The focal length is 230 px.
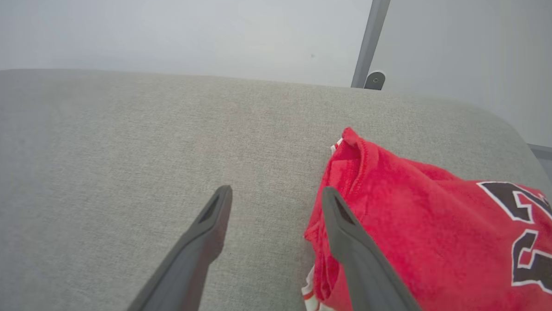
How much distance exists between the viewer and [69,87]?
37.2 cm

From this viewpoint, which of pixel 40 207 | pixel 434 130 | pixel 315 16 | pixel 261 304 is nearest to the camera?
pixel 261 304

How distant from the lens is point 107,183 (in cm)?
23.6

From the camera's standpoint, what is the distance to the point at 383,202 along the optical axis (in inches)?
7.44

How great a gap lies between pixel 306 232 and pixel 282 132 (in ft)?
0.43

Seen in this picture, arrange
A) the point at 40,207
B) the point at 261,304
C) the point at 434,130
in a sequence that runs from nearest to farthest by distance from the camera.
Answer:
1. the point at 261,304
2. the point at 40,207
3. the point at 434,130

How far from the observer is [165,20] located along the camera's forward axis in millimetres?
502

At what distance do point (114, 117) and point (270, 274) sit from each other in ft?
0.94

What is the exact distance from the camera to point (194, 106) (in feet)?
1.04

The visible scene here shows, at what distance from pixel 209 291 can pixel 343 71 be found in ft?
1.72

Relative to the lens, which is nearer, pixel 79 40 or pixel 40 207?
pixel 40 207

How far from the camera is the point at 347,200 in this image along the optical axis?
7.36 inches

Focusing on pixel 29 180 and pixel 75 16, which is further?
pixel 75 16

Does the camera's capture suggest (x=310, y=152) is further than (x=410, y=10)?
No

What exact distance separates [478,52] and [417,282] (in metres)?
0.63

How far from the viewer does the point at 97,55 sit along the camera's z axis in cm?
59.0

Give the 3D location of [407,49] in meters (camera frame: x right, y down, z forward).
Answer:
(0.325, -0.261, 0.550)

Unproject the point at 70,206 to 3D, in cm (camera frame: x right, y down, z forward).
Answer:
(-20.7, 5.2, 22.1)

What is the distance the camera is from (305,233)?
7.77 inches

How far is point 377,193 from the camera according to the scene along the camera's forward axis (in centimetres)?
19.2

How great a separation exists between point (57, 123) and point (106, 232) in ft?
0.69

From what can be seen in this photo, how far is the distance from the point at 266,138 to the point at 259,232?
11.5 centimetres

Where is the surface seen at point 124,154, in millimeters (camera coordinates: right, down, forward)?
(-176, -1, 260)
